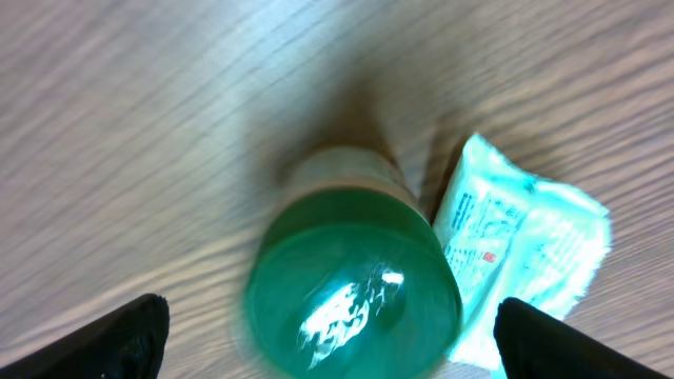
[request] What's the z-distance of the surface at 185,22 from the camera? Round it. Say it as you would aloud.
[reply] Fourteen centimetres.
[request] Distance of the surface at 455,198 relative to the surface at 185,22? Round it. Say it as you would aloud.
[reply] Thirteen centimetres.
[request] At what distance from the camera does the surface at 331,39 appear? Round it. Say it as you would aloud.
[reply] Fourteen centimetres.
